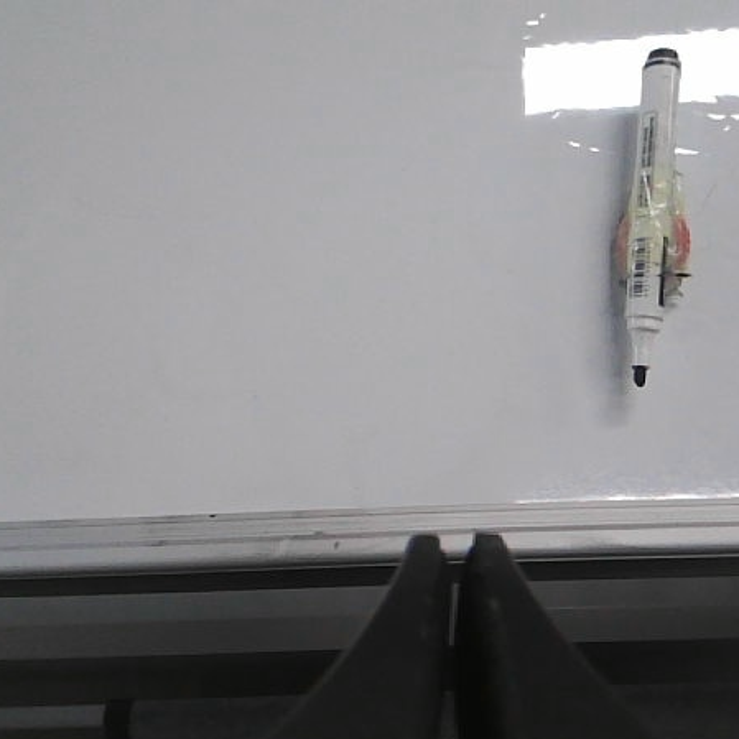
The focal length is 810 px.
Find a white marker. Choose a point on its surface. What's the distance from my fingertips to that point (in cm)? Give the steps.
Where the fingertips would meet: at (452, 593), depth ≈ 11.6 cm
White marker: at (649, 213), depth ≈ 33.0 cm
Forward = object depth - fingertip depth = 33.0 - 11.6 = 21.4 cm
Right of the fingertips ≈ 7.9 cm
Down from the fingertips ≈ -9.4 cm
Distance = √(forward² + right² + down²) = √(21.4² + 7.9² + (-9.4)²) = 24.7 cm
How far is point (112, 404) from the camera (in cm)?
32.1
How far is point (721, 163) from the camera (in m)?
0.345
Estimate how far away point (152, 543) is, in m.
0.306
